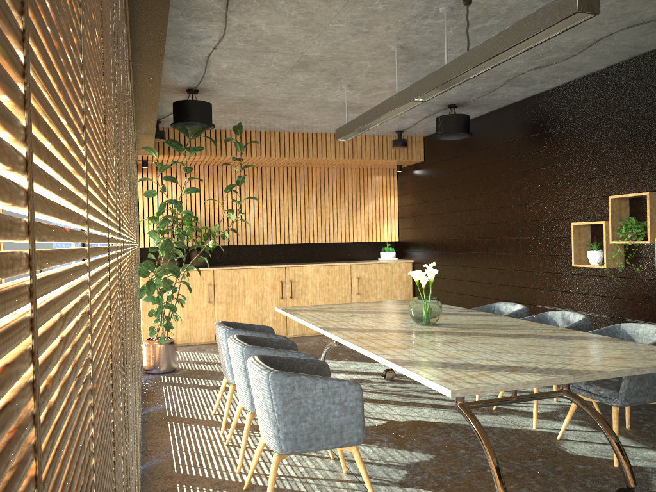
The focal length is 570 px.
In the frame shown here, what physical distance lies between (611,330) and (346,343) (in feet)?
7.60

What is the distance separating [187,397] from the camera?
6.24 metres

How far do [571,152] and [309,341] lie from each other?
16.6 feet

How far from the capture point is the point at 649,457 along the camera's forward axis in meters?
4.27

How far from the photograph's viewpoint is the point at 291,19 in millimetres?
4625

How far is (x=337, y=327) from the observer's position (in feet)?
16.3

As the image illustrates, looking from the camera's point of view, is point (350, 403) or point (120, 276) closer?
point (120, 276)

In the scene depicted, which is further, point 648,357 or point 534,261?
point 534,261

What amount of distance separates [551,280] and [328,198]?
4847mm

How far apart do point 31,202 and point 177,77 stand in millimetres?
6325

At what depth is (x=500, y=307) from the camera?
255 inches

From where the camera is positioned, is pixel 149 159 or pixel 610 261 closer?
pixel 610 261

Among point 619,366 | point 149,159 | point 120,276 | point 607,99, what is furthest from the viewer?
point 149,159

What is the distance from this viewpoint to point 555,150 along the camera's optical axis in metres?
6.96

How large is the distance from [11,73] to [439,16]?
482 centimetres

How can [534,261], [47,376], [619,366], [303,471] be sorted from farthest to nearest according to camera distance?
[534,261]
[303,471]
[619,366]
[47,376]

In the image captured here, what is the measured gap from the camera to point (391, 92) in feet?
23.0

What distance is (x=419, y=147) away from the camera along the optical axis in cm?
1013

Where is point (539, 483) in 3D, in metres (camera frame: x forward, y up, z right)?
(3.87, -1.62, 1.44)

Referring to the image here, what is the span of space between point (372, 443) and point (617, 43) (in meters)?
4.34

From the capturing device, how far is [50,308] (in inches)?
14.1

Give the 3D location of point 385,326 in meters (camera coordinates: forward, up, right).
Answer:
(4.95, -0.70, 0.50)

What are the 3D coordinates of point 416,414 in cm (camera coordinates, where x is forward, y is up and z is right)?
(546, -162, 85)
